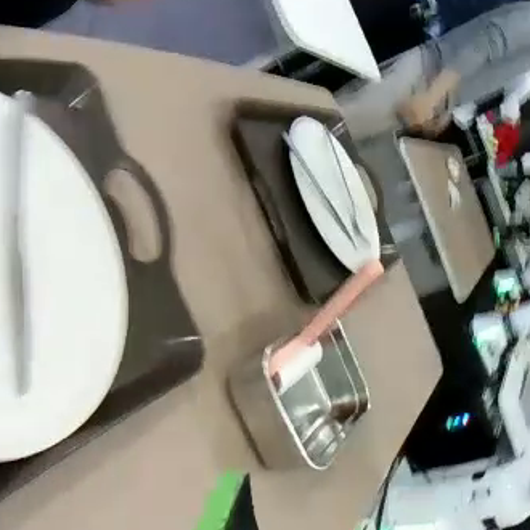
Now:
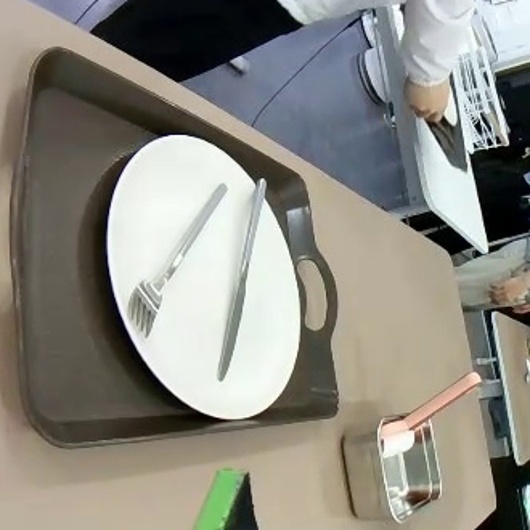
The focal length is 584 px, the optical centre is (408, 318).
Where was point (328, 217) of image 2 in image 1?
[147, 100]
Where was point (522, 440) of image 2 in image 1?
[459, 269]
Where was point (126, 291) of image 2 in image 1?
out of view
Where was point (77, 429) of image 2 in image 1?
out of view
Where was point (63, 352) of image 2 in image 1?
out of view
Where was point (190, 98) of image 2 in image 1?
out of view
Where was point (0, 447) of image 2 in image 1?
out of view
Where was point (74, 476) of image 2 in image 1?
out of view
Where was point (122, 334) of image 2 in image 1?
out of view
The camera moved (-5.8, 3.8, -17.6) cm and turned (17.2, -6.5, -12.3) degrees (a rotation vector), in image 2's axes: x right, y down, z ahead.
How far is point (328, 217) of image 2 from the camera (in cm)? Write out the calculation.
Match in image 1: (147, 100)
Lens distortion: too large to triangulate
Depth by eye ≈ 77.3 cm
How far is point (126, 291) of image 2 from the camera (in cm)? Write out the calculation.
Match in image 1: out of view, so can't triangulate
Depth by eye ≈ 39.7 cm
